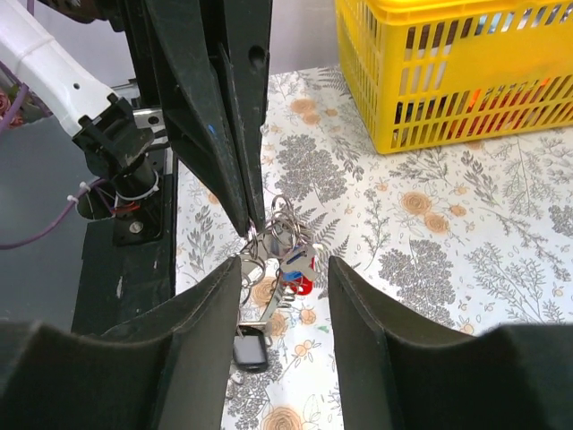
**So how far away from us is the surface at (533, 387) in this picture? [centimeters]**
The camera is 3.0 centimeters from the surface at (533, 387).

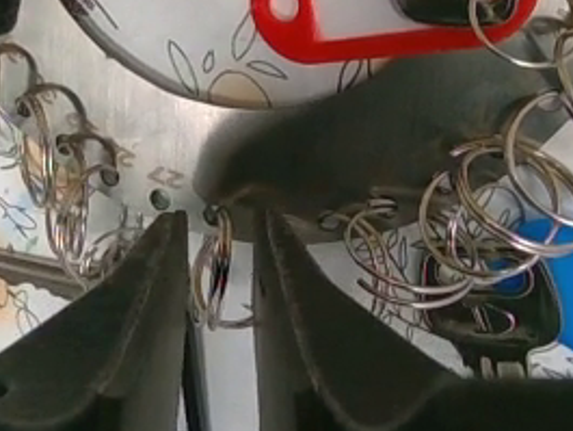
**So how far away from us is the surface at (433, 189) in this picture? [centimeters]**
The camera is 15.0 centimeters from the surface at (433, 189).

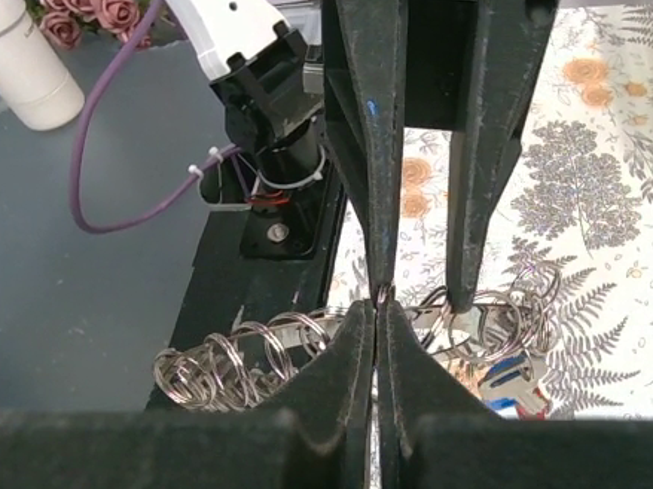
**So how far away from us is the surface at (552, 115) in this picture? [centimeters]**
The camera is 54.9 centimeters from the surface at (552, 115).

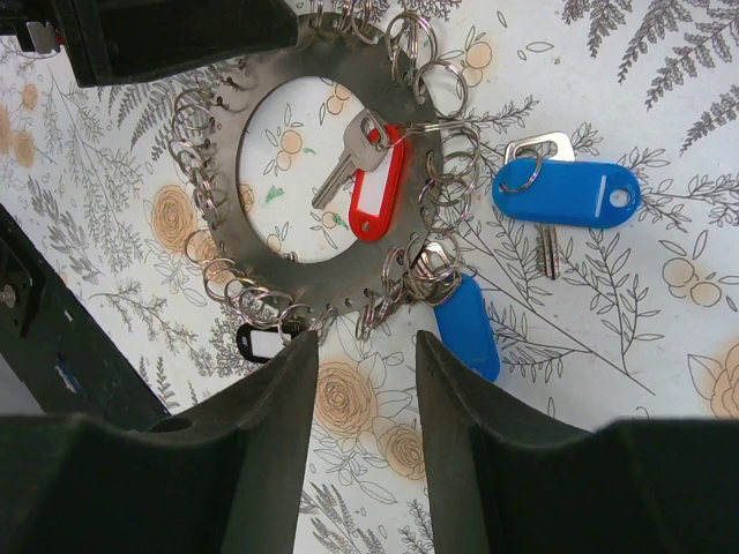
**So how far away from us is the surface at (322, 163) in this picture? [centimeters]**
The camera is 21.2 centimeters from the surface at (322, 163).

